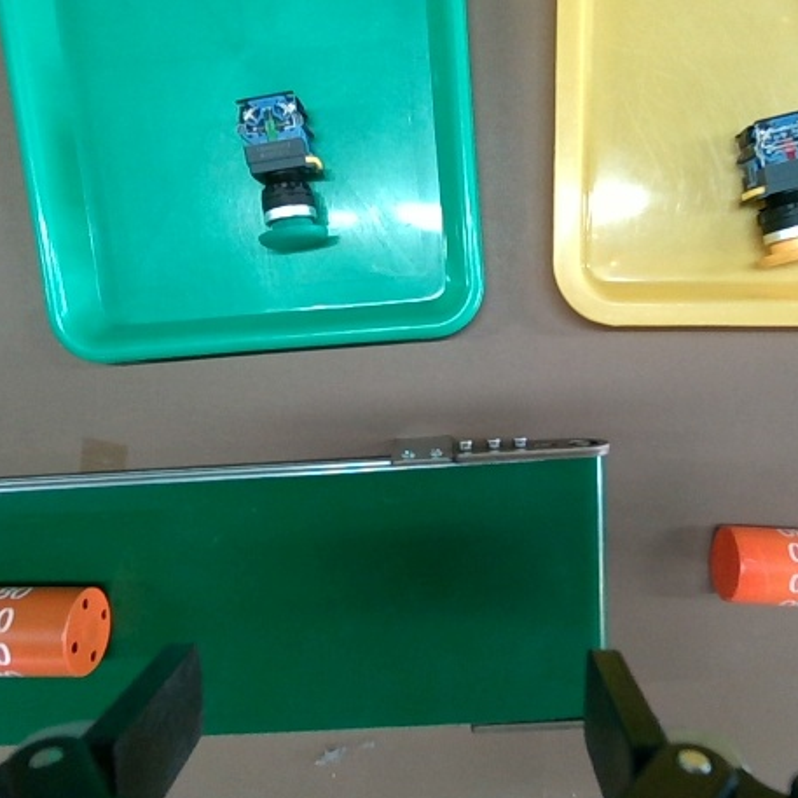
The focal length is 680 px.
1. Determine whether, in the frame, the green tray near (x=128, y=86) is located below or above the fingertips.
above
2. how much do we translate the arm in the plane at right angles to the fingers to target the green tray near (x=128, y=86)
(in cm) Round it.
left by 17, up by 23
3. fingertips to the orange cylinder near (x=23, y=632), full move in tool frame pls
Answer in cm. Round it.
left by 21, down by 7, forward by 18
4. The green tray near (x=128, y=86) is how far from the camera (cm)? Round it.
39
